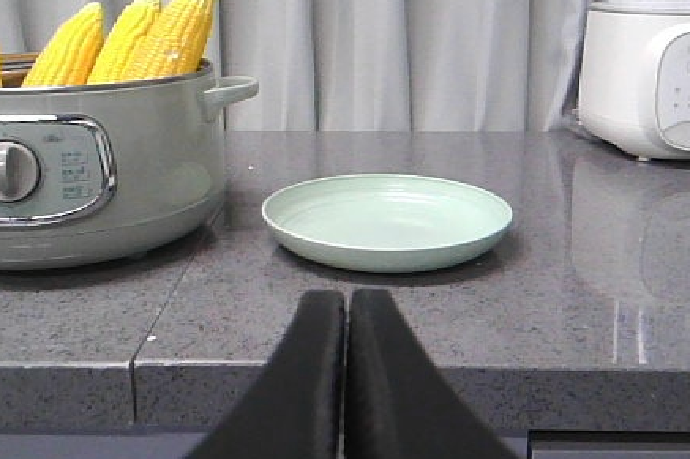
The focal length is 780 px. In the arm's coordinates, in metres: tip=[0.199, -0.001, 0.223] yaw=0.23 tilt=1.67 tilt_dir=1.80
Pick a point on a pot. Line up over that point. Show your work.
Pot: at (10, 177)
Spot straight below the gripper: below the image
Gap right in the image ≈ -0.206 m
Gap up in the image ≈ 0.377 m
Image right, in the arm's axes = (cos(yaw), sin(yaw)) = (cos(0.23), sin(0.23)) = (0.974, 0.228)
Image up, in the arm's axes = (-sin(yaw), cos(yaw)) = (-0.228, 0.974)
Move = gap right * image right + gap up * image up = -0.206 * (0.974, 0.228) + 0.377 * (-0.228, 0.974) = (-0.287, 0.320) m
New position = tip + move = (0.199, -0.001) + (-0.287, 0.320) = (-0.088, 0.319) m
Distance to move = sqrt((-0.287)^2 + 0.320^2) = 0.430 m
Lined up already (within 0.02 m)? 0.430 >= 0.02, so no
